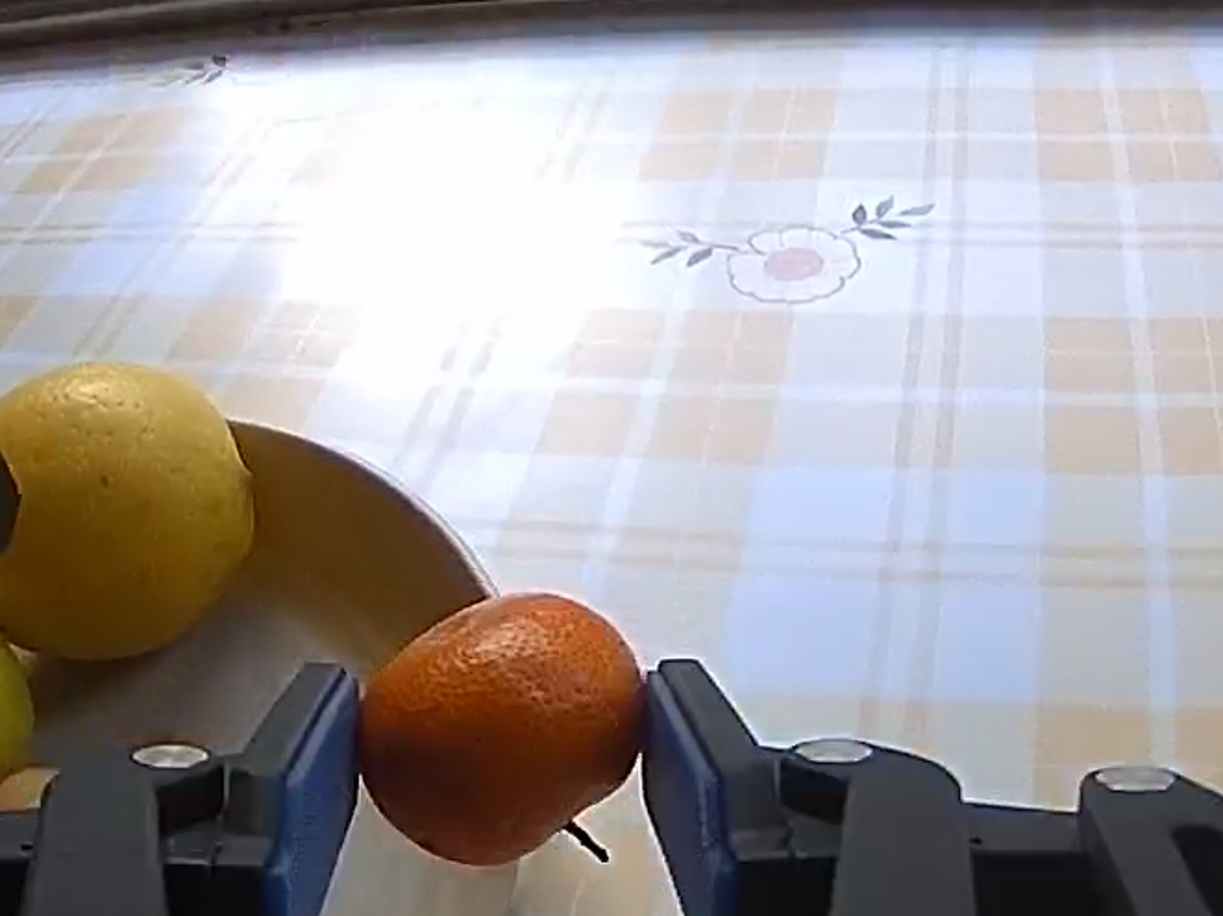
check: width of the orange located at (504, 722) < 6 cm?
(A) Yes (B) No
(A) Yes
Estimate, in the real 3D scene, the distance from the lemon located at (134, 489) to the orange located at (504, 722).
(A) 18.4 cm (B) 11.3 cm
(B) 11.3 cm
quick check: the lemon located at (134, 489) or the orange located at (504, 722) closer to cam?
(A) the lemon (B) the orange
(B) the orange
